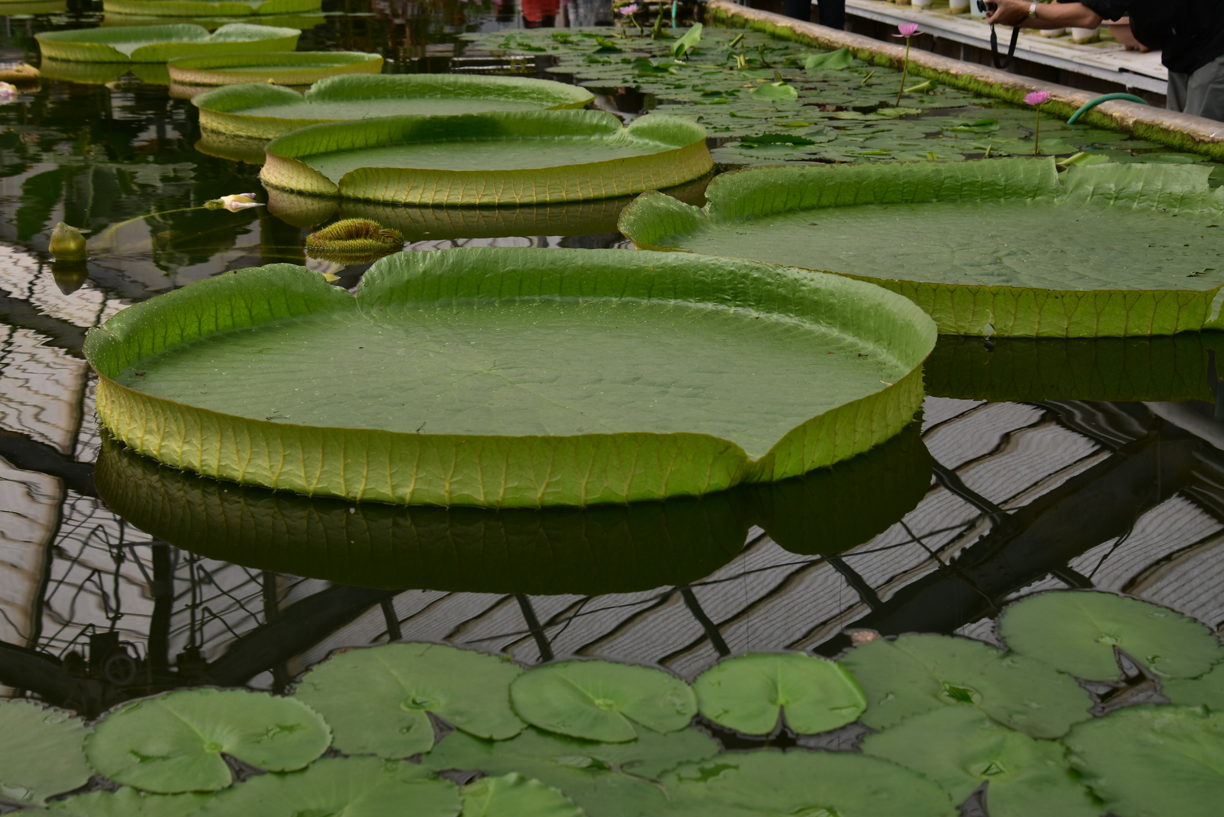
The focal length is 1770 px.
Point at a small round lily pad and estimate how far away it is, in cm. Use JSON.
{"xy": [964, 682], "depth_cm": 198.5}
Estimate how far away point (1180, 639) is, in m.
2.05
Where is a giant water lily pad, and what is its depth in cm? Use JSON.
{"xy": [514, 377], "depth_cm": 267.8}
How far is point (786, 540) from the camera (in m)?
2.35
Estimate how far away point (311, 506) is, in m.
2.42
